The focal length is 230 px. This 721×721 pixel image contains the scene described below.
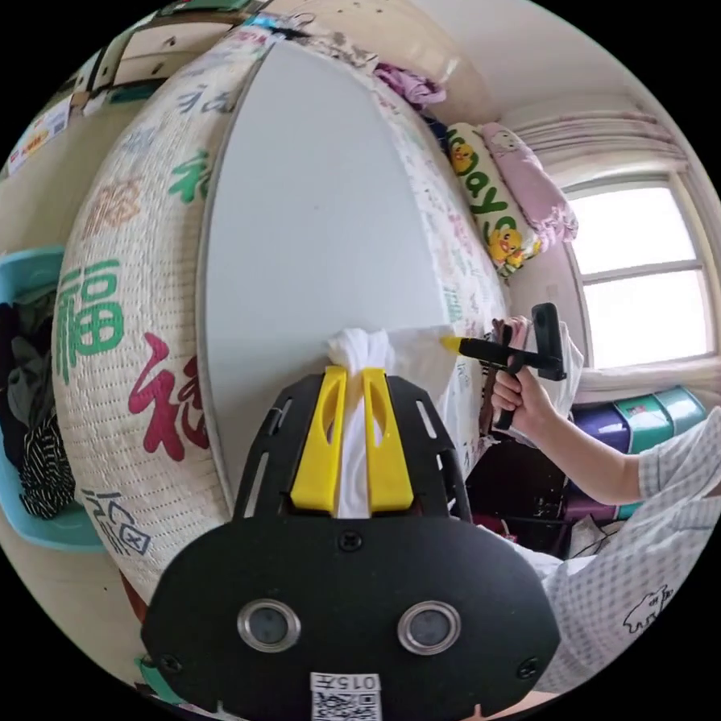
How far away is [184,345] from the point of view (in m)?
0.165

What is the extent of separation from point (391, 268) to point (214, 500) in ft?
1.287

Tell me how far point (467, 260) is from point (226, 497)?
91.2 centimetres

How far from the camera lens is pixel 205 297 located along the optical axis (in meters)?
0.167

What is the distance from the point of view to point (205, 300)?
0.547 feet

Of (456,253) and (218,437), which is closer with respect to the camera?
(218,437)

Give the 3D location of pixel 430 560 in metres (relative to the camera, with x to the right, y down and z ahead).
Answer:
(0.017, 0.047, 0.040)

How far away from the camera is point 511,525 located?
3.058ft

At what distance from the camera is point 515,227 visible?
888 millimetres

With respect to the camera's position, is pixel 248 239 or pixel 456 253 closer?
pixel 248 239

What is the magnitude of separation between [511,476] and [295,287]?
1465 millimetres

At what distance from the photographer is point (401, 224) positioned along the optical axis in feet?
1.335

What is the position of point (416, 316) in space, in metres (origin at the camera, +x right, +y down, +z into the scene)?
(0.099, -0.079, 0.391)

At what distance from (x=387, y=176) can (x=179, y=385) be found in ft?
1.821

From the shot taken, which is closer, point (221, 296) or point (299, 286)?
point (221, 296)

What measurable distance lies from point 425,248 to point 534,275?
1447mm

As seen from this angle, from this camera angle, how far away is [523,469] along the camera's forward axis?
1.008m

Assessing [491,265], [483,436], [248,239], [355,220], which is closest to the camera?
[248,239]

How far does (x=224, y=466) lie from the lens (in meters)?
0.165

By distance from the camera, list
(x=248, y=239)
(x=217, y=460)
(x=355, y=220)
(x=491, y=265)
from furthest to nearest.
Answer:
(x=491, y=265), (x=355, y=220), (x=248, y=239), (x=217, y=460)

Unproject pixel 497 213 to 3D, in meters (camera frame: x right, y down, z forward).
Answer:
(0.725, -0.775, 0.915)

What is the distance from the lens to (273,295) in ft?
0.701

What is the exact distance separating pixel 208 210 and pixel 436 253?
1.721ft
